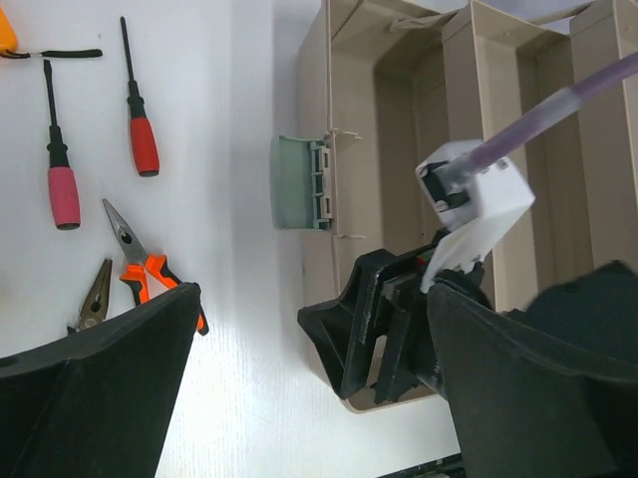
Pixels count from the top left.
Of the spot at pixel [162, 145] and the pink screwdriver at pixel [60, 181], the more remote from the camera is the spot at pixel [162, 145].
Subtracting the depth of the spot at pixel [126, 408] from that of the red screwdriver at pixel [141, 132] gives 0.279 metres.
The distance from the camera to the spot at pixel [464, 292] is 0.209 metres.
The distance from the camera to the spot at pixel [381, 27] is 0.448 metres.
Of the spot at pixel [377, 278] and the spot at pixel [321, 358], the one with the larger depth is the spot at pixel [321, 358].
